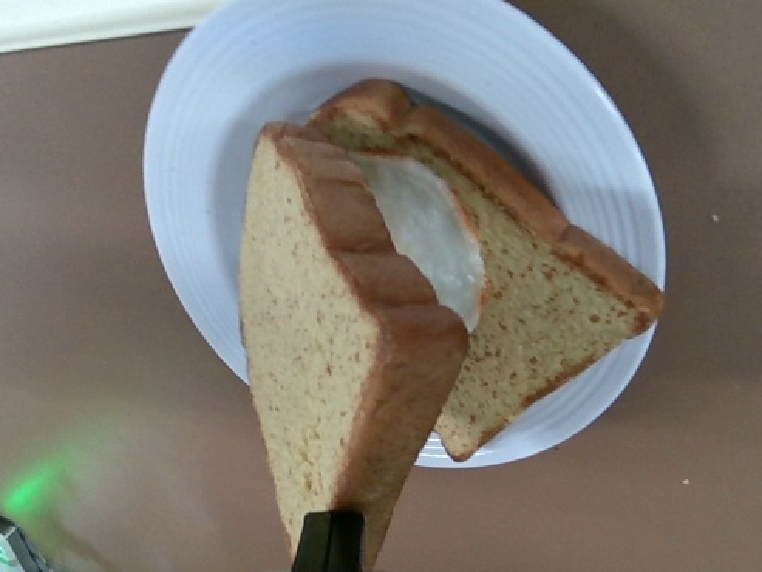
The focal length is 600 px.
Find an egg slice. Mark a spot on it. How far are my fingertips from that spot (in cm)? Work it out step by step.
Where the fingertips would meet: at (334, 543), depth ≈ 16.4 cm
Egg slice: at (430, 229), depth ≈ 21.1 cm
Ahead = object depth − fingertip depth = 21.1 − 16.4 = 4.7 cm
Right of the fingertips ≈ 3.1 cm
Down from the fingertips ≈ -9.3 cm
Total distance = √(ahead² + right² + down²) = √(4.7² + 3.1² + (-9.3)²) = 10.9 cm
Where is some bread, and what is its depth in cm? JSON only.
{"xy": [564, 299], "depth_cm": 20.2}
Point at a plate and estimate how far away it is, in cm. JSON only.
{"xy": [311, 30], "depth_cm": 20.4}
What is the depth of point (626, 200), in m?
0.191
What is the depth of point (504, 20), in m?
0.178
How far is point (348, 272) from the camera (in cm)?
14.3
